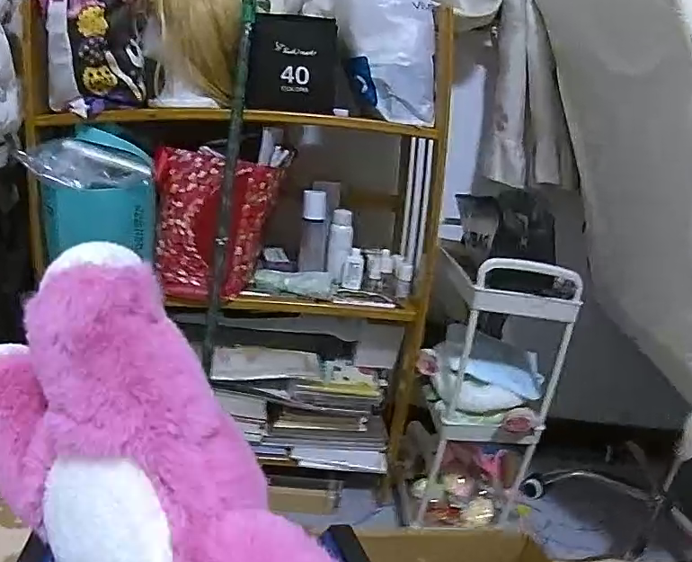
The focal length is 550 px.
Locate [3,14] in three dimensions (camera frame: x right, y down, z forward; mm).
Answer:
(-476, -443, 666)

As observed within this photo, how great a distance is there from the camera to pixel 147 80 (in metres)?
0.885

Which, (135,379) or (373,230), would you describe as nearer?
(135,379)

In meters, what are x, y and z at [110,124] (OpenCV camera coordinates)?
(-0.368, -0.273, 0.837)

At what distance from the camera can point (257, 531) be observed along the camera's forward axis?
3.10 inches

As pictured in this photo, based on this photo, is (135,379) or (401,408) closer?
(135,379)

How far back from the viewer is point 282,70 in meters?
0.857

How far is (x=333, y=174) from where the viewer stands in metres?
1.179

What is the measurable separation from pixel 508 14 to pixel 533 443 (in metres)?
0.818

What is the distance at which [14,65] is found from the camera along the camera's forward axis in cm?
74.7

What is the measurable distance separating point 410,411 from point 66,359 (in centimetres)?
108.0

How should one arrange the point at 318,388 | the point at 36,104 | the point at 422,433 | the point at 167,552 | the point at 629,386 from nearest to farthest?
the point at 167,552 < the point at 36,104 < the point at 318,388 < the point at 422,433 < the point at 629,386

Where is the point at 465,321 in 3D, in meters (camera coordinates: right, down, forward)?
(0.239, 0.072, 1.094)

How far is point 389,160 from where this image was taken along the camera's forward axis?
117.8 centimetres

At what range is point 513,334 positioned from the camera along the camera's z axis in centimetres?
115.3

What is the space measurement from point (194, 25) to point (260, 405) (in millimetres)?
700

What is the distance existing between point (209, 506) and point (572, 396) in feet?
4.947

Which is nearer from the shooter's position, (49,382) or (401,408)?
(49,382)

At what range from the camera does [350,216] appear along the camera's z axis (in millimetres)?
1061

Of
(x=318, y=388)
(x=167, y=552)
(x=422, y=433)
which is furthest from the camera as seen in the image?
(x=422, y=433)

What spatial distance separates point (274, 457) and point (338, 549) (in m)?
0.979

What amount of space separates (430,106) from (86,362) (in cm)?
90.4

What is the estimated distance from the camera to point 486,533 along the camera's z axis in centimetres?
32.0
